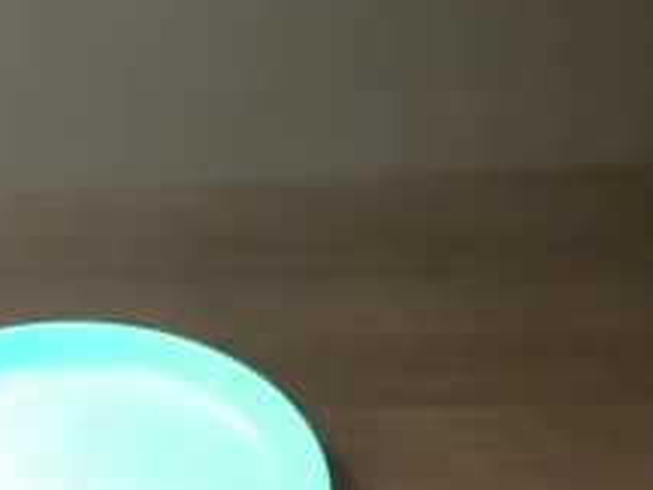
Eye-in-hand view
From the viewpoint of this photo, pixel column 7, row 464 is 35.7 cm away.
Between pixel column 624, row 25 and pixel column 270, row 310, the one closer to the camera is pixel column 270, row 310.
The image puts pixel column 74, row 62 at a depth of 56.9 cm.
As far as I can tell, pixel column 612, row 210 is 63.2 cm from the camera.
